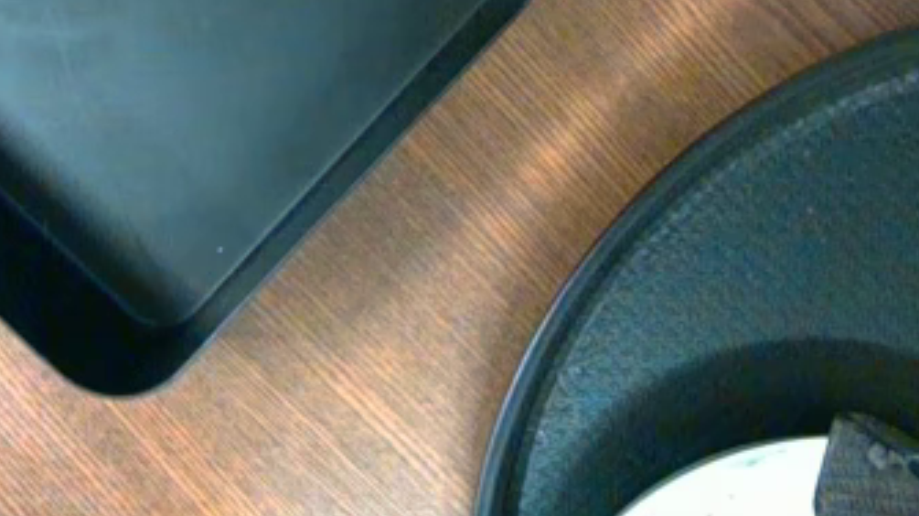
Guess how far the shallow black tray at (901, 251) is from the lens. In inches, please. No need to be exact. 11in
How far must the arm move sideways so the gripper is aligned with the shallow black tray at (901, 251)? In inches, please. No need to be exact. 6in right
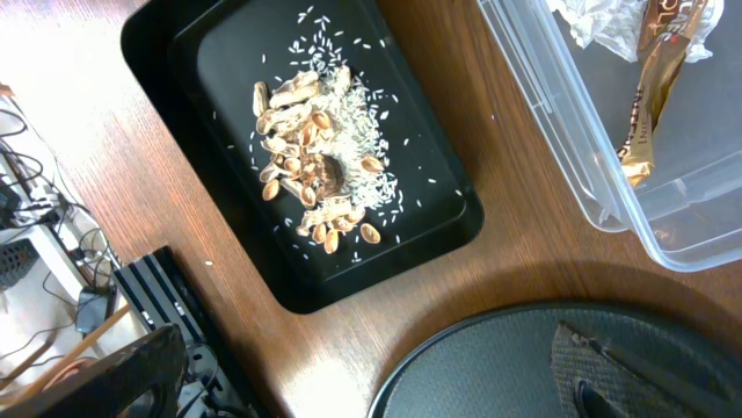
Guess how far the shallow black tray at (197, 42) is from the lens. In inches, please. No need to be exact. 12in
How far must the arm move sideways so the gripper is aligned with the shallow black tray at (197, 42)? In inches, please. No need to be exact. 6in left
